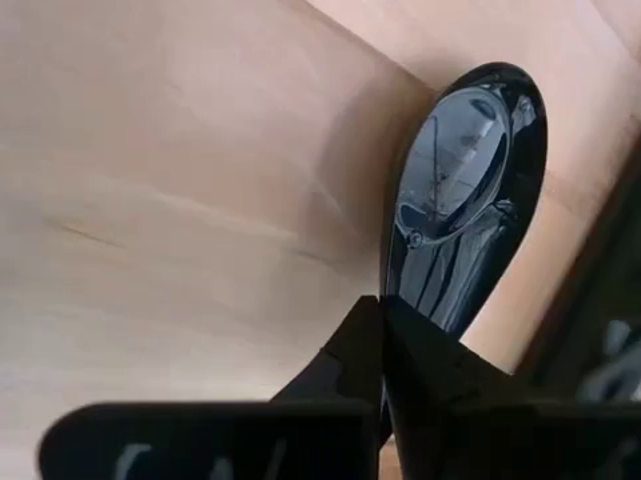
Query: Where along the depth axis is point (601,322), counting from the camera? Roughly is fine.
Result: About 15 centimetres.
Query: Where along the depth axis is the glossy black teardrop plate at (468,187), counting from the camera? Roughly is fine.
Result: About 12 centimetres.
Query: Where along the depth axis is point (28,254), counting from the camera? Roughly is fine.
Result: About 8 centimetres.
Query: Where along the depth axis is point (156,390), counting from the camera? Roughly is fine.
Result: About 10 centimetres.
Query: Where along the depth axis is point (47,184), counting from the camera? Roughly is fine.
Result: About 8 centimetres.
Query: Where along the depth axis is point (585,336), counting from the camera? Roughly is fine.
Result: About 16 centimetres.
